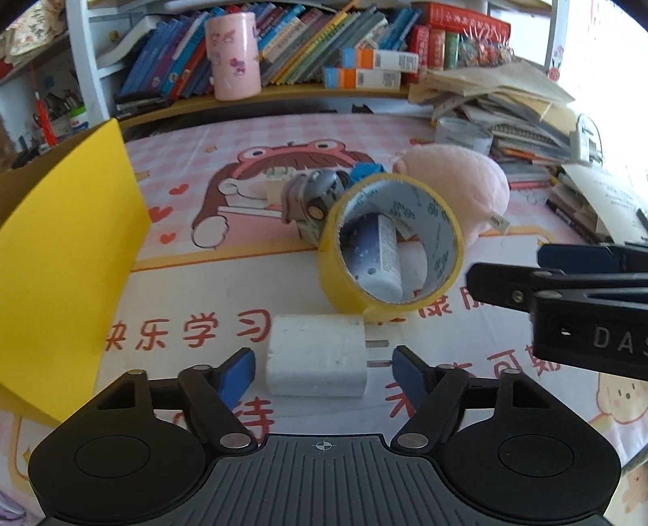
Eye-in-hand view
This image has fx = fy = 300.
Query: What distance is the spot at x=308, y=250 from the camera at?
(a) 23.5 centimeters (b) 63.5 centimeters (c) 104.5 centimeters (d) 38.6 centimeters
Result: (a) 23.5 centimeters
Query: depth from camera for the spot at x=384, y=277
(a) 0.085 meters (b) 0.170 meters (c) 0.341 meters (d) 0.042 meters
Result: (b) 0.170 meters
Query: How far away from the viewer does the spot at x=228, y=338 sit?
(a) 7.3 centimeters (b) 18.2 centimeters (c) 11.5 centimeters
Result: (b) 18.2 centimeters
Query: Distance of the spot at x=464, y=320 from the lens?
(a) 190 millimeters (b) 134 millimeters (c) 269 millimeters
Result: (a) 190 millimeters
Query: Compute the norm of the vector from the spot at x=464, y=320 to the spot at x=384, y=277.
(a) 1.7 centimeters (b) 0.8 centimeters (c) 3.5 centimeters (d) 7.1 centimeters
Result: (d) 7.1 centimeters
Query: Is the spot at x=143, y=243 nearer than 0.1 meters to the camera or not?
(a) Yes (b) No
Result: (b) No
